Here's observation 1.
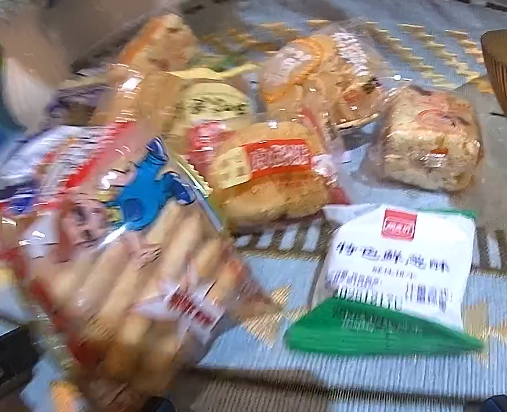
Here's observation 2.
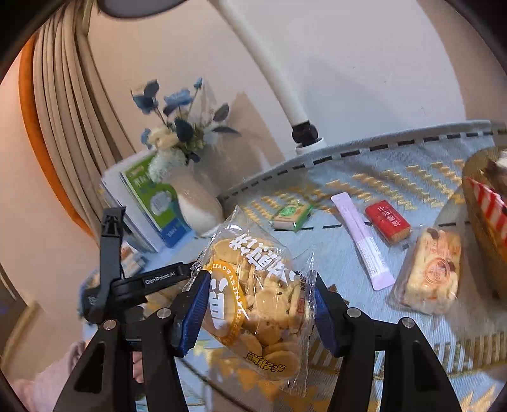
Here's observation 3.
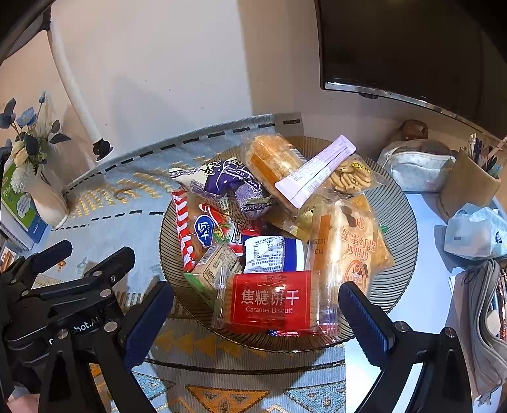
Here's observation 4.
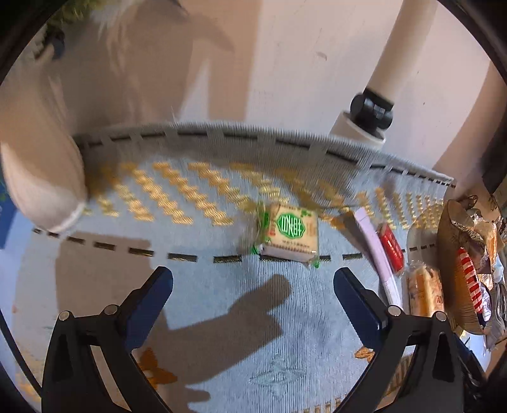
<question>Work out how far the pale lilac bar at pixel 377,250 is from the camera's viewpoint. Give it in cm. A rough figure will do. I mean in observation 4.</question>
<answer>16</answer>
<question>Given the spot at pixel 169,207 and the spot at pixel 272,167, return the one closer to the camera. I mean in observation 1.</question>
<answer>spot at pixel 169,207</answer>
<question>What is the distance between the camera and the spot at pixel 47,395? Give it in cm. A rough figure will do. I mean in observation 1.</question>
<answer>13</answer>
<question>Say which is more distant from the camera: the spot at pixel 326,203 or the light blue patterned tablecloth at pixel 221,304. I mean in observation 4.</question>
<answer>spot at pixel 326,203</answer>
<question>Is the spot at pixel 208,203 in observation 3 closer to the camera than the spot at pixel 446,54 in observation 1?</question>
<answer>Yes</answer>
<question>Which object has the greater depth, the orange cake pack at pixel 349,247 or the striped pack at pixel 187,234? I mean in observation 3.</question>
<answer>striped pack</answer>
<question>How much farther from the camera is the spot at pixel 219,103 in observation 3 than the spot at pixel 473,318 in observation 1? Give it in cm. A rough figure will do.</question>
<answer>20</answer>
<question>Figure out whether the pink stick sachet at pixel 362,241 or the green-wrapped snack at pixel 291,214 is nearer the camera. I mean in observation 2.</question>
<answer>pink stick sachet</answer>
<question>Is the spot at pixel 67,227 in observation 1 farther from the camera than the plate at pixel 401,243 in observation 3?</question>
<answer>No</answer>
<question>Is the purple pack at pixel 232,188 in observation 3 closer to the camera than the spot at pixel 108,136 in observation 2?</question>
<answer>Yes</answer>
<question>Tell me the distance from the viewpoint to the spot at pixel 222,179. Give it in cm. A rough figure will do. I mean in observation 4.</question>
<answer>17</answer>
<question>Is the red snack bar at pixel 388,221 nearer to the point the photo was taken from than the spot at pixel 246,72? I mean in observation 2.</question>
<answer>Yes</answer>
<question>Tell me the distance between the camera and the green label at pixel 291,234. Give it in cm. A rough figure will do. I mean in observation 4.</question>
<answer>15</answer>
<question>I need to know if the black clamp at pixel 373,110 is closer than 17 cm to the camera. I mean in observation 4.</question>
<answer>Yes</answer>
